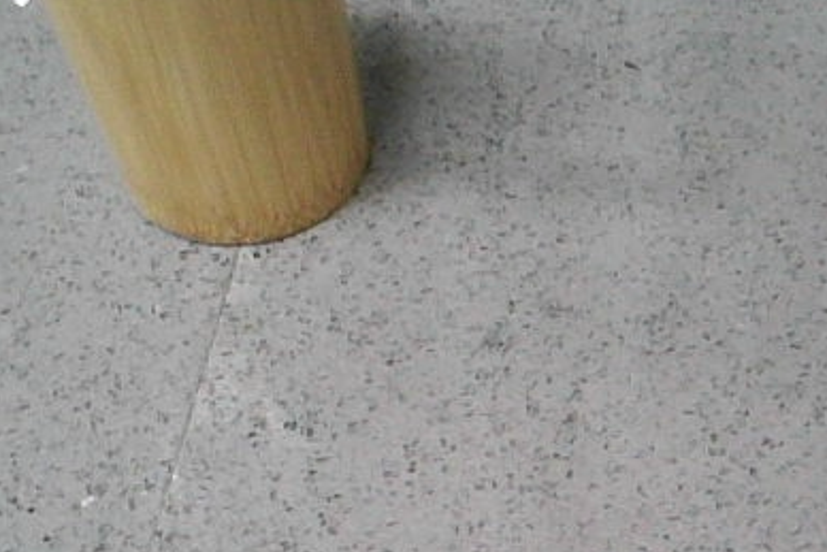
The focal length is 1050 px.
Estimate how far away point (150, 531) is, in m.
0.282
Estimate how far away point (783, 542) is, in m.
0.283
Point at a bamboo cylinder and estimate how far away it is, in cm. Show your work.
Pixel: (201, 20)
Edge pixels: (83, 86), (350, 40)
Size in the image = sqrt((350 - 83)^2 + (86 - 40)^2) = 271 px
Actual size ≈ 7.5 cm
Depth = focal length * actual size / size in the image = 1050 * 7.5 / 271 = 29.1 cm
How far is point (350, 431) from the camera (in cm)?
29.9
